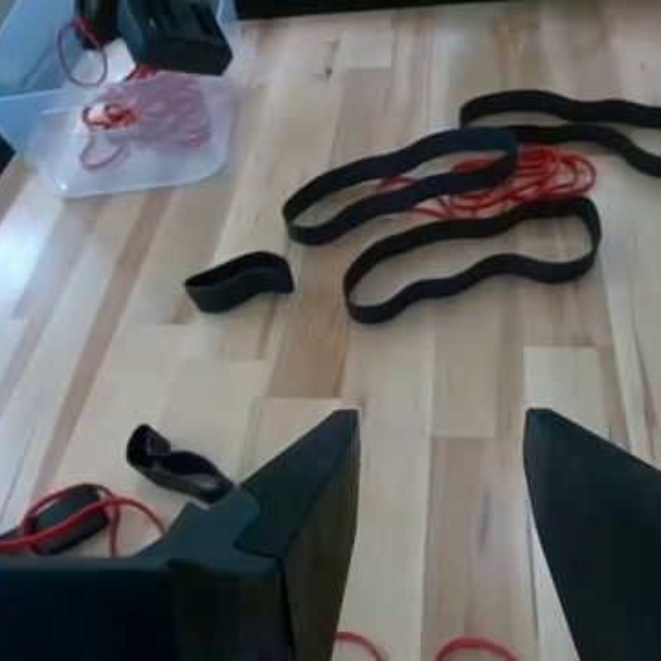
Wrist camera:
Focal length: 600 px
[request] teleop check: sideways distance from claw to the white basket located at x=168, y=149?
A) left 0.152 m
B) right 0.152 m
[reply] A) left 0.152 m
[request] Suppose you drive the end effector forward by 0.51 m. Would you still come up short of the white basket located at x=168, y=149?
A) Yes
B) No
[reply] B) No
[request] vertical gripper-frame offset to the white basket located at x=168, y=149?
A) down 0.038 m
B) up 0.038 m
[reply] B) up 0.038 m
